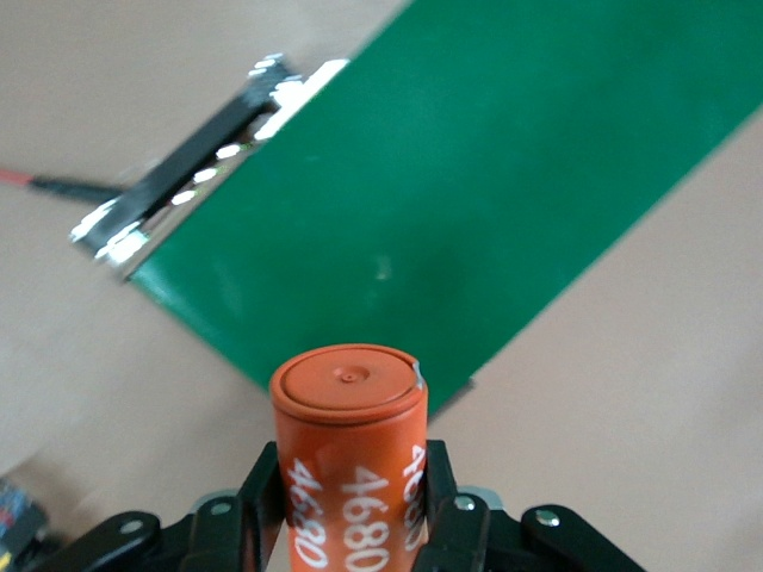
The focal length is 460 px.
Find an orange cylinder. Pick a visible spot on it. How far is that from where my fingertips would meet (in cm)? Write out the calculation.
Where the fingertips would meet: at (356, 465), depth ≈ 16.4 cm
Orange cylinder: at (348, 402), depth ≈ 12.0 cm
Forward = object depth − fingertip depth = 12.0 − 16.4 = -4.4 cm
Right of the fingertips ≈ 0.1 cm
Down from the fingertips ≈ -3.3 cm
Straight-line distance = √(forward² + right² + down²) = √((-4.4)² + 0.1² + (-3.3)²) = 5.5 cm
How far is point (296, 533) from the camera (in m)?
0.131
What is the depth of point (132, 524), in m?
0.106
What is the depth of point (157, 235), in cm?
20.0
